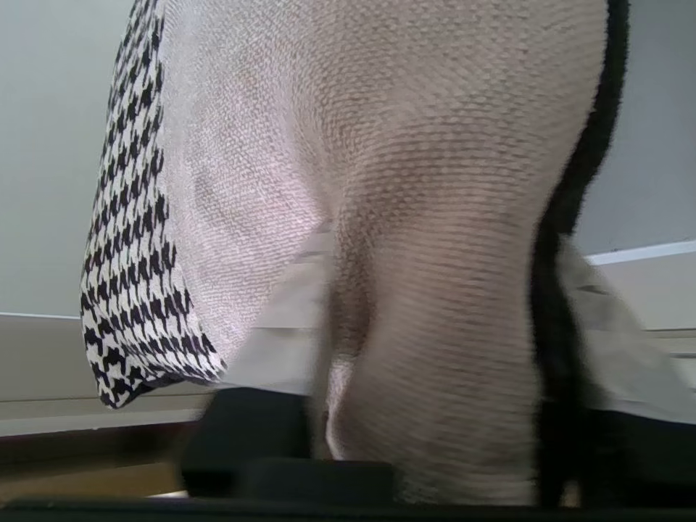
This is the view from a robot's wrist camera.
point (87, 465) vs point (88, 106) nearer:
Point (88, 106).
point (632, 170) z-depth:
56.8 centimeters.
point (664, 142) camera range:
54.1 centimeters.
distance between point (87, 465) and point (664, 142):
86.2 centimeters.
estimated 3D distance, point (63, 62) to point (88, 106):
5.0 centimeters.
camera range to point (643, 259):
54.4 centimeters.
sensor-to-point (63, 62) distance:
55.0 centimeters.
